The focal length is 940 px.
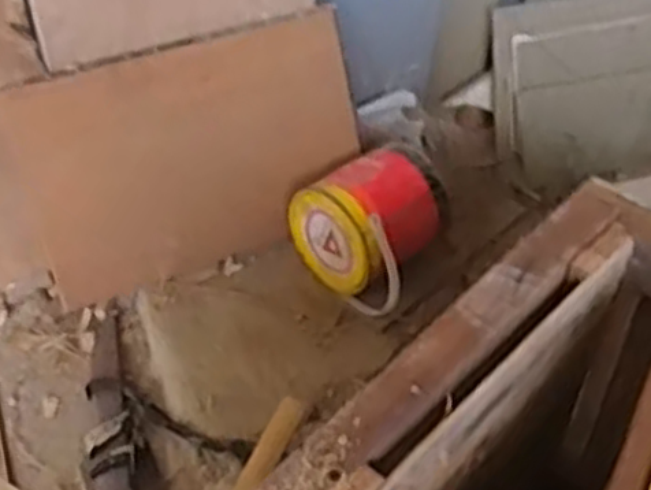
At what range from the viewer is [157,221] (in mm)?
1358

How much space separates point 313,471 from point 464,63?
0.997 metres

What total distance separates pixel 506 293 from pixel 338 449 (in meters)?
0.198

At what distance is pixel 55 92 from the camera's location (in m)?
1.224

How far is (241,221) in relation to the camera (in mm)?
1401

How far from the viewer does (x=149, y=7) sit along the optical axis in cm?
124.3

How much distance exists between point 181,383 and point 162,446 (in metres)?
0.098

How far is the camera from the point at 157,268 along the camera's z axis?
1.372 meters

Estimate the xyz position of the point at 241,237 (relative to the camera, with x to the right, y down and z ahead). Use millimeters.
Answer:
(-126, -10, 1408)

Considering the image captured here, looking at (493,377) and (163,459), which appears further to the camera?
(163,459)

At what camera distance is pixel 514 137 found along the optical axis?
56.81 inches

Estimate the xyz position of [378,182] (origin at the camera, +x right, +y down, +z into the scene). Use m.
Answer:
(0.069, -0.081, 1.276)

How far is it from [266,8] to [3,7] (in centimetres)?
34.8

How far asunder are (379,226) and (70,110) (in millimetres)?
432

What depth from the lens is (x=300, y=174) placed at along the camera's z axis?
4.610ft

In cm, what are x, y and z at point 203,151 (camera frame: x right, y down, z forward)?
(-17.4, -13.1, 135.2)

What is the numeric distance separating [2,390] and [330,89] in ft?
2.017

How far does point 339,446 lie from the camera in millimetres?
641

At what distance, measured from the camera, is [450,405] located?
68.2 centimetres

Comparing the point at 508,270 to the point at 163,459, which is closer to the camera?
the point at 508,270
